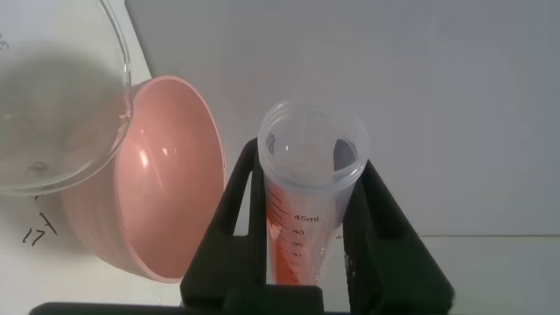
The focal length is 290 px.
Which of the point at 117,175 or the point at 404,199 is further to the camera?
the point at 404,199

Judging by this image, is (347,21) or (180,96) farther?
(347,21)

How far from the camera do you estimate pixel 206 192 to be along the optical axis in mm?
278

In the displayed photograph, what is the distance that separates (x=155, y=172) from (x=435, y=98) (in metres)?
0.273

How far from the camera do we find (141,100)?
0.200 m

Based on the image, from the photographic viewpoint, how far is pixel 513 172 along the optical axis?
0.303 metres

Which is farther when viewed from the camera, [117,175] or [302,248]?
[117,175]

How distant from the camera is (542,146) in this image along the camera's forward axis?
0.932 feet

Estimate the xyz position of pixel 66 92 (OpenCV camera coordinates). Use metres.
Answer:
(-0.154, -0.050, 0.205)

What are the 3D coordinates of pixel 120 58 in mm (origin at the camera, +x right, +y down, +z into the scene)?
(-144, -93, 257)

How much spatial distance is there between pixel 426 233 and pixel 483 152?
123 mm

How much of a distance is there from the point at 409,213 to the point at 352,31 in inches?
8.88

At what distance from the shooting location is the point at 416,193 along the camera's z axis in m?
0.331

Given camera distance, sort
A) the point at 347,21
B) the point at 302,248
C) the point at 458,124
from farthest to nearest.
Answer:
the point at 458,124 > the point at 347,21 > the point at 302,248

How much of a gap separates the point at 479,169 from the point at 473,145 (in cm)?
3.2

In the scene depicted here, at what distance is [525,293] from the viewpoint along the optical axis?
401 mm

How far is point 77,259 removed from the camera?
0.693 feet

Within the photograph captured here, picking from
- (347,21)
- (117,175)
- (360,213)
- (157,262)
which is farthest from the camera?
(347,21)

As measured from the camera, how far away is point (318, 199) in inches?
3.66

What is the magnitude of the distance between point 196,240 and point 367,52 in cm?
23.0

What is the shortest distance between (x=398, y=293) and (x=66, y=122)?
0.238 metres

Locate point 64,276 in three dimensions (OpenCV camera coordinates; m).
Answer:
(-0.152, 0.083, 0.200)

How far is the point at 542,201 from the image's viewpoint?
317 mm
